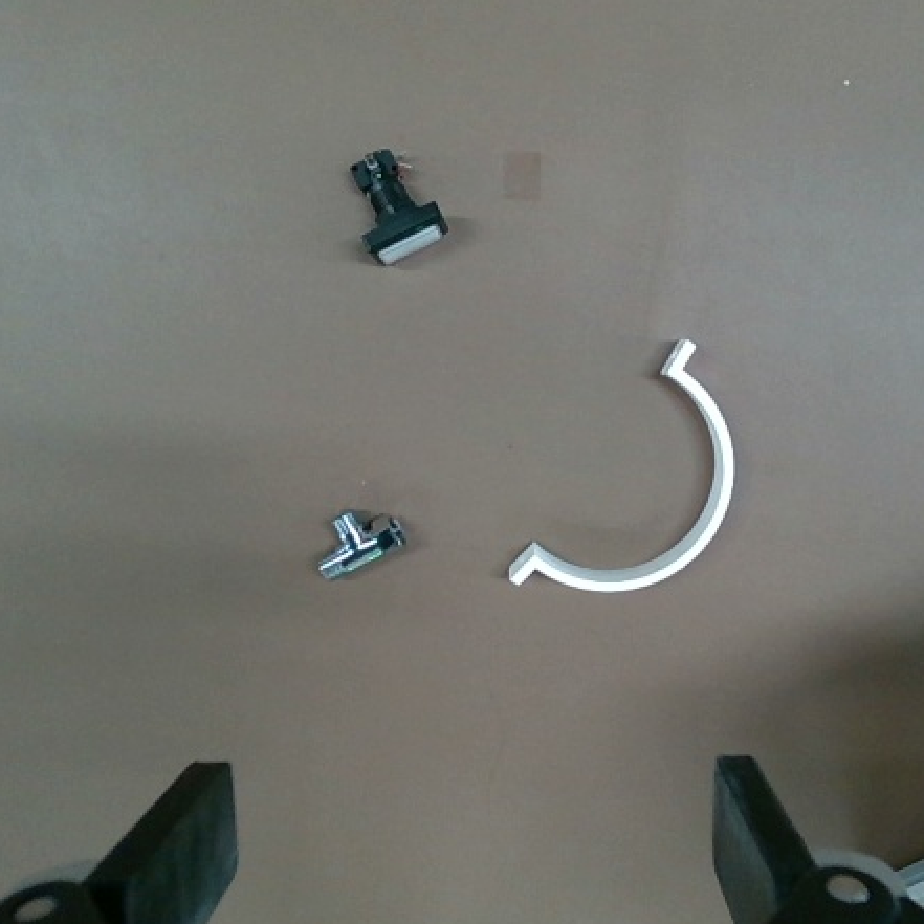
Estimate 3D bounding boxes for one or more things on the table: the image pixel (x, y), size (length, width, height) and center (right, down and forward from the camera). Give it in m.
- black plastic part: [378, 177], [0.060, 0.050, 0.031], [-0.043, -0.163, 0.512] m

